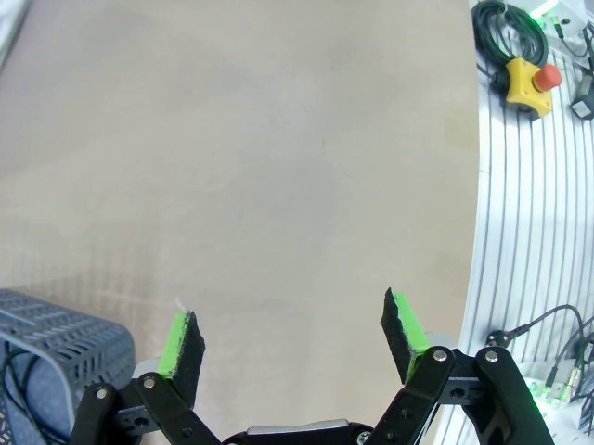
Depth estimate for the spot at (397, 111), please.
Around 29.8 cm.
Give me the depth of the spot at (38, 43).
Around 28.8 cm.
What's the distance to the spot at (280, 286) from the camera position?
Around 28.7 cm.
Let me know the depth of the spot at (30, 226).
Around 28.1 cm.
What's the distance from my viewpoint to the spot at (239, 22)?
Around 29.7 cm.
How far apart, point to point, are the spot at (211, 281) and the spot at (397, 111)?
Around 23.2 cm.
